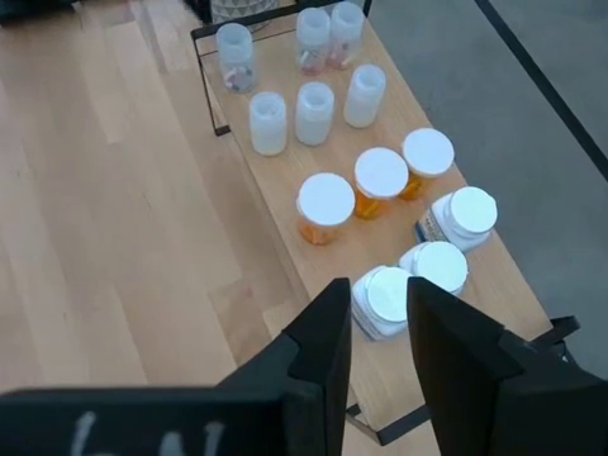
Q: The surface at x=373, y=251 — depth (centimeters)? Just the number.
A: 38.2
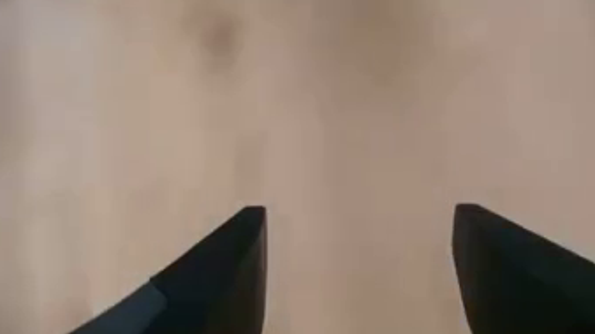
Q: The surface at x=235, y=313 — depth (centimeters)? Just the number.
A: 7.6
